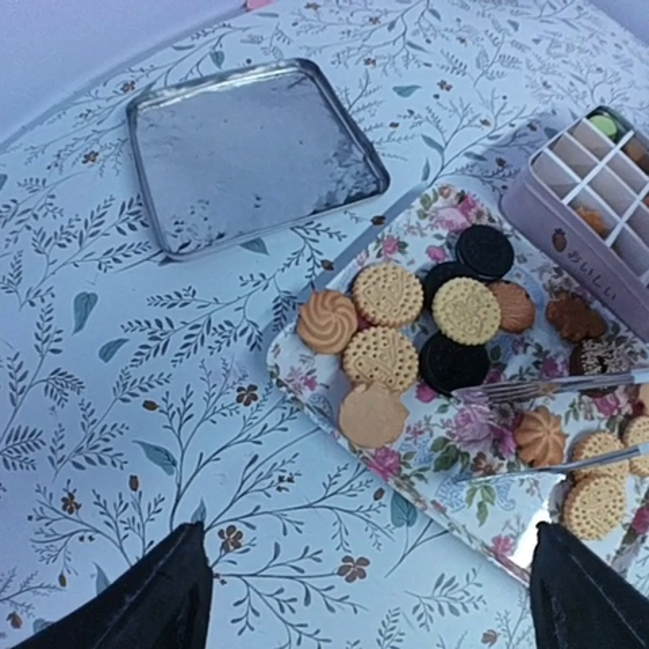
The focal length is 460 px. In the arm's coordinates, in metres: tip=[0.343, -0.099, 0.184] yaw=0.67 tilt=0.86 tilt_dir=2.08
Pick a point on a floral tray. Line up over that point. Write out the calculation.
Floral tray: at (482, 507)
Spot straight below the gripper: (317, 520)
Error right in the image ~ 0.105 m
Error up in the image ~ 0.006 m
Image right, in the arm's axes = (cos(yaw), sin(yaw)) = (cos(0.67), sin(0.67)) = (0.784, 0.621)
Image up, in the arm's axes = (-sin(yaw), cos(yaw)) = (-0.621, 0.784)
Move = error right * image right + error up * image up = 0.105 * (0.784, 0.621) + 0.006 * (-0.621, 0.784) = (0.079, 0.070) m
New position = tip + move = (0.343, -0.099) + (0.079, 0.070) = (0.422, -0.029) m
Length of the move = sqrt(0.079**2 + 0.070**2) = 0.106 m
Lined up before moving (within 0.02 m)? 0.106 >= 0.02, so no
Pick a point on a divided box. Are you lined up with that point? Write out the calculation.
Divided box: at (617, 223)
Spot straight below the gripper: (317, 520)
Error right in the image ~ 0.228 m
Error up in the image ~ 0.212 m
Image right, in the arm's axes = (cos(yaw), sin(yaw)) = (cos(0.67), sin(0.67)) = (0.784, 0.621)
Image up, in the arm's axes = (-sin(yaw), cos(yaw)) = (-0.621, 0.784)
Move = error right * image right + error up * image up = 0.228 * (0.784, 0.621) + 0.212 * (-0.621, 0.784) = (0.047, 0.308) m
New position = tip + move = (0.343, -0.099) + (0.047, 0.308) = (0.390, 0.209) m
Length of the move = sqrt(0.047**2 + 0.308**2) = 0.312 m
Lined up (within 0.02 m)? 0.312 >= 0.02, so no
